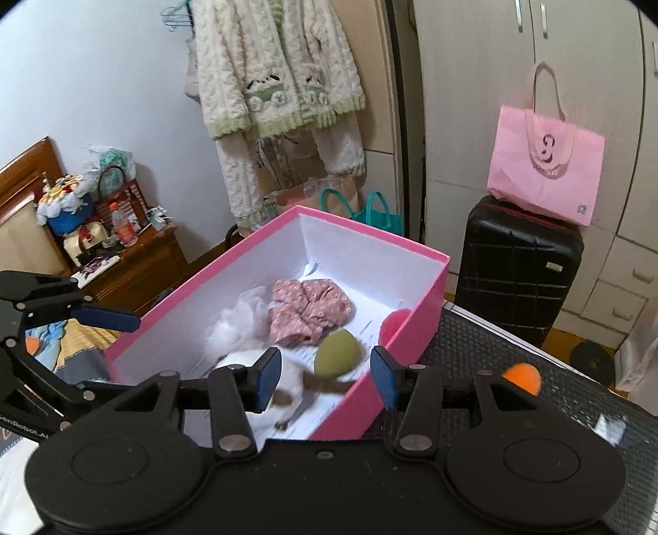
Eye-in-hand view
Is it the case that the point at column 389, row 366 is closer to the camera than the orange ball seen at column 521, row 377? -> yes
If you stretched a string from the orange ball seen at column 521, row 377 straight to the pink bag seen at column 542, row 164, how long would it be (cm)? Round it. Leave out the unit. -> 66
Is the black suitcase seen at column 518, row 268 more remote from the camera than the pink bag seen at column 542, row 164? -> yes
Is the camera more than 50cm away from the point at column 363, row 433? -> no
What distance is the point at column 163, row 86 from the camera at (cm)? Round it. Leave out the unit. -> 102
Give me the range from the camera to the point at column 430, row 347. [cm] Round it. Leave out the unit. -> 33
